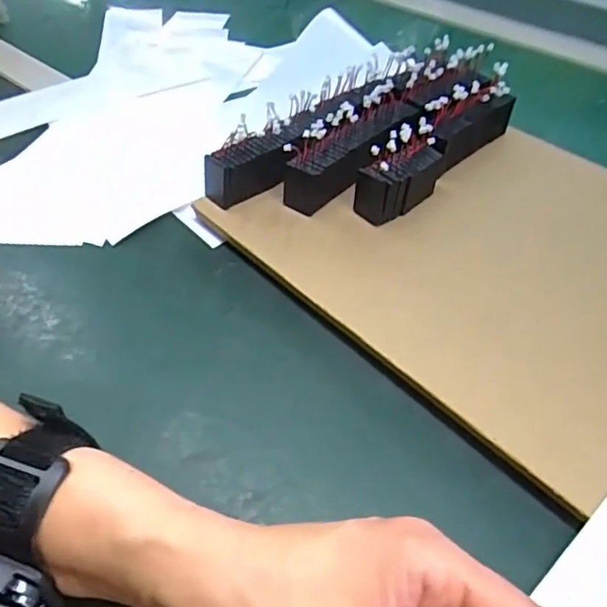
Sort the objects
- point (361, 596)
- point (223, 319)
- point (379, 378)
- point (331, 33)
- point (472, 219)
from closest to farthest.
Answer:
point (361, 596) → point (379, 378) → point (223, 319) → point (472, 219) → point (331, 33)

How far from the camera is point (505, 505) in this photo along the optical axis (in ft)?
0.898

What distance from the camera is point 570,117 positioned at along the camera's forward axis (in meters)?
0.563

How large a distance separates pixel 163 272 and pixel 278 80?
0.250 meters

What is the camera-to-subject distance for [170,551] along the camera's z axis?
0.192 metres

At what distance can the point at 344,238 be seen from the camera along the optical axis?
0.407 meters

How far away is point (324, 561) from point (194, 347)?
0.607ft

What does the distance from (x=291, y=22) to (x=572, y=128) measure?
0.379 meters

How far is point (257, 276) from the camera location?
38.1cm

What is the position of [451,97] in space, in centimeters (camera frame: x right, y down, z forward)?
(10.9, -15.1, 42.2)

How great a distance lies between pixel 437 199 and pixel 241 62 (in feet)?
1.000

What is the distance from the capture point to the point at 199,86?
0.557m

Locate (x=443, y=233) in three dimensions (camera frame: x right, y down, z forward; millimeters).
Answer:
(103, -52, 424)

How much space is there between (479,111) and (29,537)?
401 millimetres

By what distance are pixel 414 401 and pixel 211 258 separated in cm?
17.2

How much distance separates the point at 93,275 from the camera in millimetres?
383

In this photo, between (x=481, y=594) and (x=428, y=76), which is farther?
(x=428, y=76)

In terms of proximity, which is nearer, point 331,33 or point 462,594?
point 462,594

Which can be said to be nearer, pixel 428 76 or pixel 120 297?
pixel 120 297

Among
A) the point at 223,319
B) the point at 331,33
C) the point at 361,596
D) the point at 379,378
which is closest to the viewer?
the point at 361,596

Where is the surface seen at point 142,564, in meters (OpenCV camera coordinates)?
(-0.054, 0.088, 0.193)

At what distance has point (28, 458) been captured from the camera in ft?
0.702

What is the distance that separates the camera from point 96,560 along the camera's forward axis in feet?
0.662
